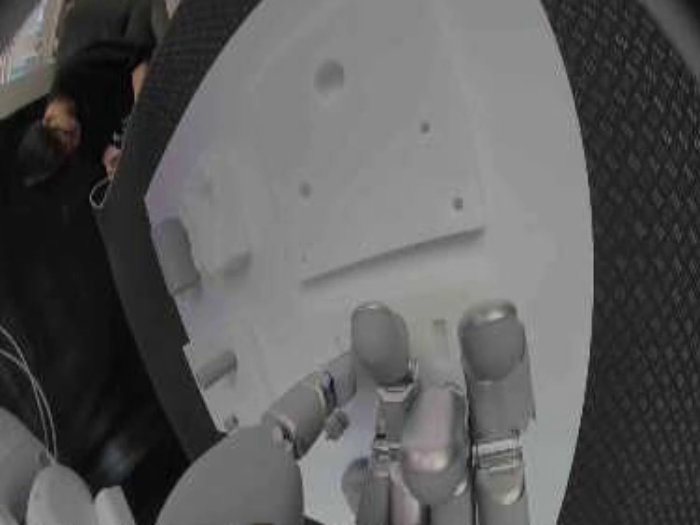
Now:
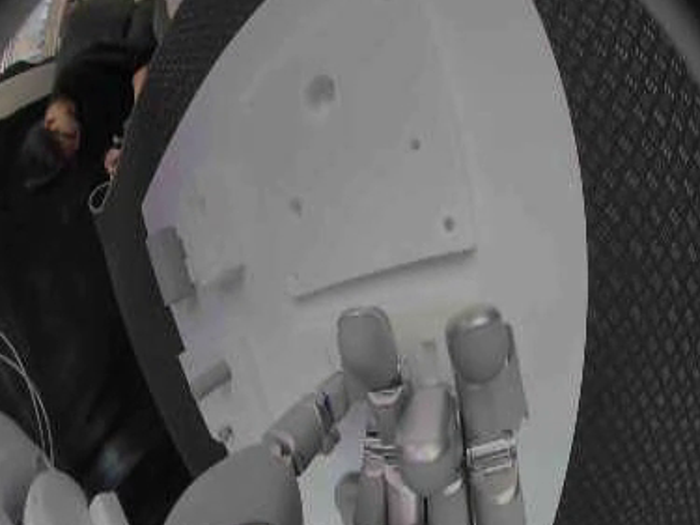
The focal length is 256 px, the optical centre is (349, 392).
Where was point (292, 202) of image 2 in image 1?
[300, 187]
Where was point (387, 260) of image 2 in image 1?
[397, 241]
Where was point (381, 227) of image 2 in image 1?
[391, 208]
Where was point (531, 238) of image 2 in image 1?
[538, 219]
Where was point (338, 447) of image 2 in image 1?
[344, 433]
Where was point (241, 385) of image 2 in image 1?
[247, 373]
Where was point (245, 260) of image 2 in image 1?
[252, 246]
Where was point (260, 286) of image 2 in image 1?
[267, 272]
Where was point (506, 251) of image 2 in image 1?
[514, 232]
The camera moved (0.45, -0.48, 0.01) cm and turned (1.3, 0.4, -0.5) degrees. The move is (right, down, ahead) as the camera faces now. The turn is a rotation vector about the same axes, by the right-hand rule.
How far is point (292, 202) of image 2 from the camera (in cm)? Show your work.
Match in image 1: (300, 187)
Lens distortion: too large to triangulate
Depth: about 12.7 cm
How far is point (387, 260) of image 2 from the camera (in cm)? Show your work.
Match in image 1: (397, 241)
Lens distortion: too large to triangulate
Depth: about 11.4 cm
